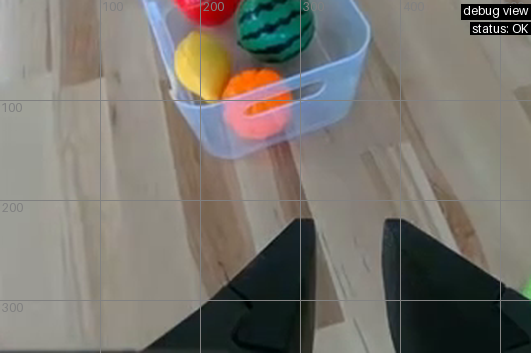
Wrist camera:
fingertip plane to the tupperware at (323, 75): 253 millimetres
